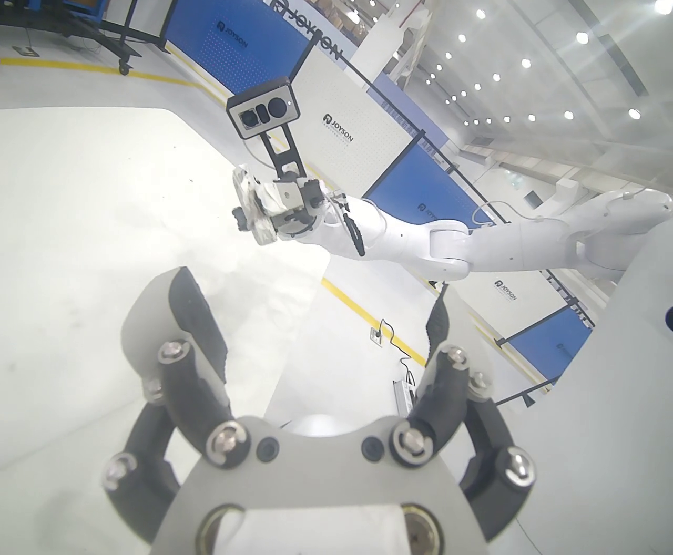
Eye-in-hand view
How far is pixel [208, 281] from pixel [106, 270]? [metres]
0.13 m
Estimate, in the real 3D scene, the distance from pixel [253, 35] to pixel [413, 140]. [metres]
2.04 m
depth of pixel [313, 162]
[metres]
3.02 m
